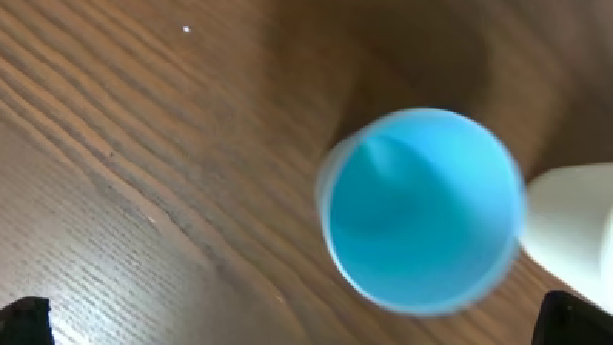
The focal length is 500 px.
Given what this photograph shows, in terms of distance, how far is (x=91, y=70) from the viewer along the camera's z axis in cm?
24.5

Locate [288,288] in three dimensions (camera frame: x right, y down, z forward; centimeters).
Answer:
(-1.0, 6.1, 26.8)

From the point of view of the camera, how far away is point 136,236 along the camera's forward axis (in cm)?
25.4

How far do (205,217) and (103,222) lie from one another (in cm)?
5.1

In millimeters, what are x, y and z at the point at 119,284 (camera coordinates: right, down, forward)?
(-96, 57, 255)

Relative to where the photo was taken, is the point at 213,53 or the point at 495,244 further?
the point at 213,53

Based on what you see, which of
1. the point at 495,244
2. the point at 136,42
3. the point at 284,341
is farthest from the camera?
the point at 284,341

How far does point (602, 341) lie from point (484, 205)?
142mm

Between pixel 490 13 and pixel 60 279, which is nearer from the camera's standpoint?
pixel 60 279

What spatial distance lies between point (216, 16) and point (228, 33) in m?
0.011

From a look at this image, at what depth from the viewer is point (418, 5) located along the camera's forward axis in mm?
267

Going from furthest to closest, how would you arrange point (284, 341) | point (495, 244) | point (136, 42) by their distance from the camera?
point (284, 341), point (136, 42), point (495, 244)

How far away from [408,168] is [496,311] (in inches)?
3.78

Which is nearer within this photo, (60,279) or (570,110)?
(60,279)

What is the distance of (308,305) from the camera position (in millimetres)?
271

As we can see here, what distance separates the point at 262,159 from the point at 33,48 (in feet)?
0.420

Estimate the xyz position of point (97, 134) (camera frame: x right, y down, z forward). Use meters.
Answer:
(-0.106, -0.019, 0.248)

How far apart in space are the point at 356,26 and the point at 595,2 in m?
0.139

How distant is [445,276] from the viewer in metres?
0.211

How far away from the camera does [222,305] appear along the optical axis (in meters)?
0.264

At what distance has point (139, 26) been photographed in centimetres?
24.7

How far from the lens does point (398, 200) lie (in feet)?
0.894

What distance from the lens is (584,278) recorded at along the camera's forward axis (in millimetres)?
225
